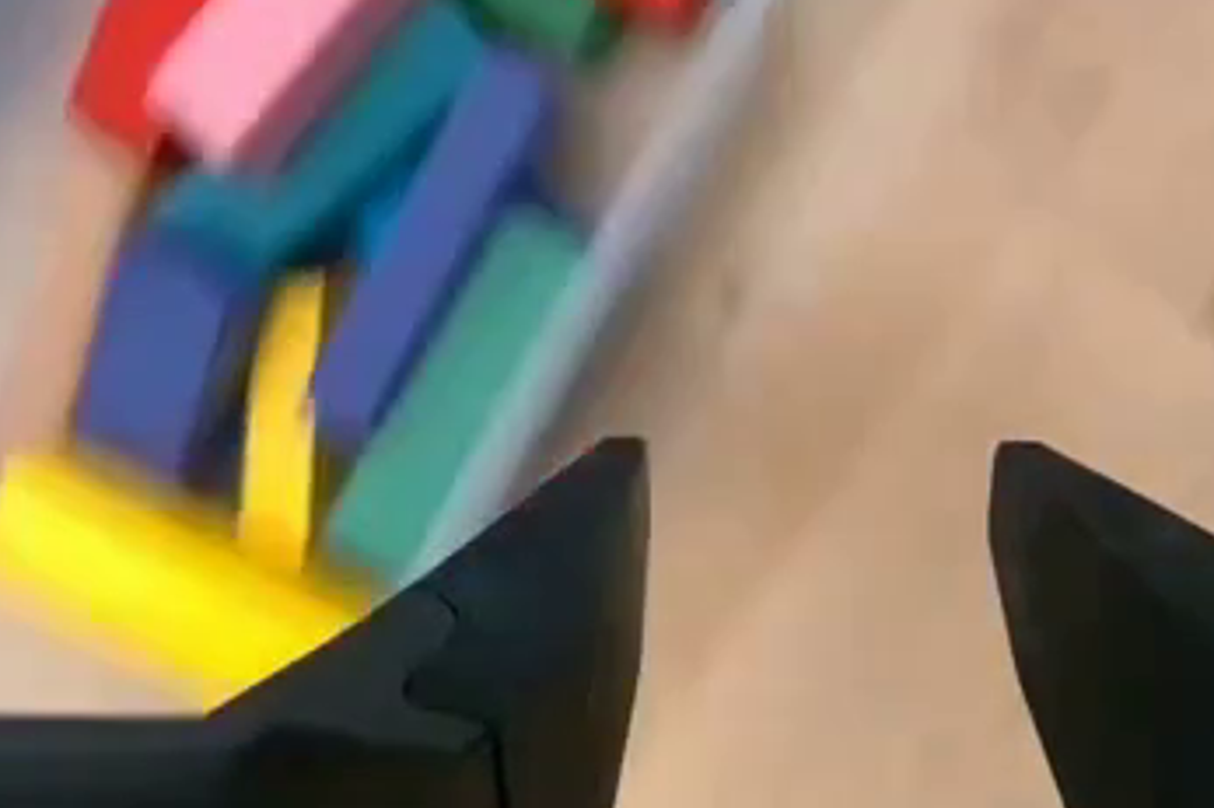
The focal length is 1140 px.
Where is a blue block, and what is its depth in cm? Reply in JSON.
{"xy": [491, 138], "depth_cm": 19.8}
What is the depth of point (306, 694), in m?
0.062
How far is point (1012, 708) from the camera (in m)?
0.226
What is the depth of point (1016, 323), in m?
0.226
